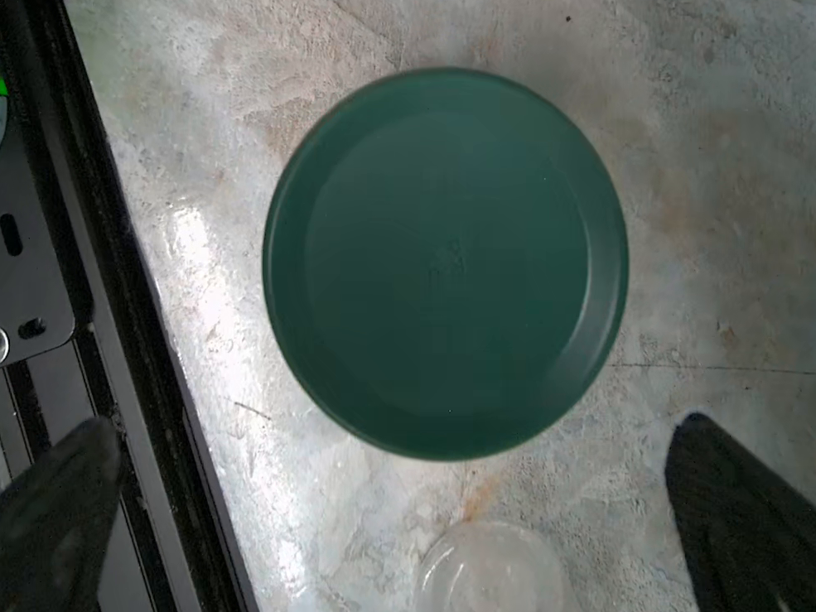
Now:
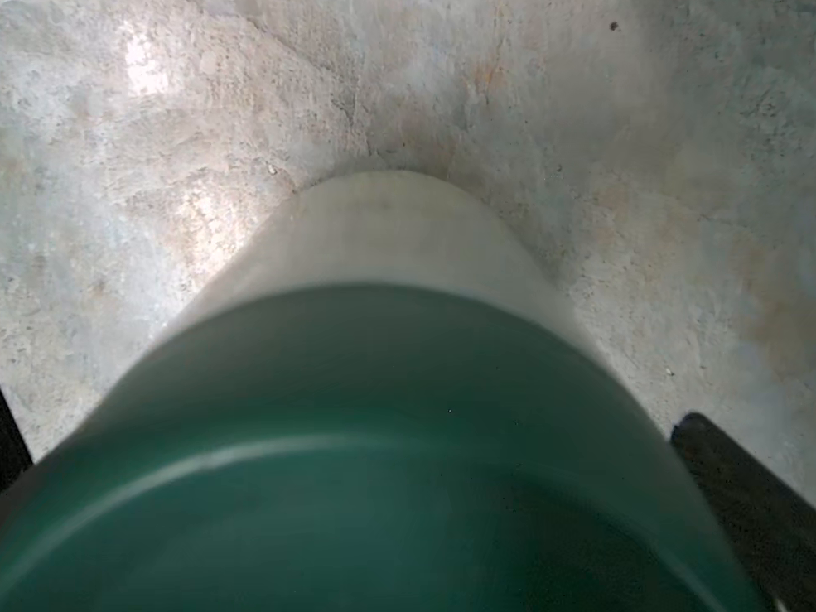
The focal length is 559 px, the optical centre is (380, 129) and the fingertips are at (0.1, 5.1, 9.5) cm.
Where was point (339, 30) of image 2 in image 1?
[392, 11]
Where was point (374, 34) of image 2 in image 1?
[415, 15]
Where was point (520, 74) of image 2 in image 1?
[508, 46]
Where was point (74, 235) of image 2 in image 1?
[205, 139]
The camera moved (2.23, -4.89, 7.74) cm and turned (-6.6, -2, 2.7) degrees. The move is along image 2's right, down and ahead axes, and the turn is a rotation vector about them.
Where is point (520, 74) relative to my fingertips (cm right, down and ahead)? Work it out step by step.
Match in image 1: (508, 46)
Lens distortion: small
Without the rotation = (508, 46) rotated by (6.6, 2, -2.7) degrees = (526, -29)
Shift in y = -29 − 74 = -103 px
Pixels from centre = -29 − 129 = -158 px
Depth = (focal length × move down − pixels from centre × move ahead) ÷ shift = (559 × (-4.89) − (-158) × 7.74) ÷ (-103) = (-2733.51 − (-1222.92)) ÷ (-103) = -1510.59 ÷ (-103) = 14.7 cm
Right of the camera = (x − centre x) × depth ÷ focal length = (520 − 380) × 14.7 ÷ 559 = 3.7 cm
Down from the camera = (y − centre y) × depth ÷ focal length = (74 − 129) × 14.7 ÷ 559 = -1.4 cm
From the fingertips = (right, down, depth) − fingertips = (3.7, -1.4, 14.7) − (0.1, 5.1, 9.5) = (3.6, -6.5, 5.2) cm
Would closing now pinch that exact spot? no
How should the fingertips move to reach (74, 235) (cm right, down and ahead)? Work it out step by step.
Match in image 1: (205, 139)
Lens distortion: small
Without the rotation = (205, 139) rotated by (6.6, 2, -2.7) degrees = (225, 82)
Shift in y = 82 − 235 = -153 px
Pixels from centre = 82 − 129 = -47 px
Depth = (focal length × move down − pixels from centre × move ahead) ÷ shift = (559 × (-4.89) − (-47) × 7.74) ÷ (-153) = (-2733.51 − (-363.78)) ÷ (-153) = -2369.73 ÷ (-153) = 15.5 cm
Right of the camera ≈ -8.6 cm
Down from the camera ≈ 2.8 cm
From the fingertips = (right, down, depth) − fingertips = (-8.6, 2.8, 15.5) − (0.1, 5.1, 9.5) = (-8.7, -2.3, 6.0) cm
Would closing now pinch that exact spot? no
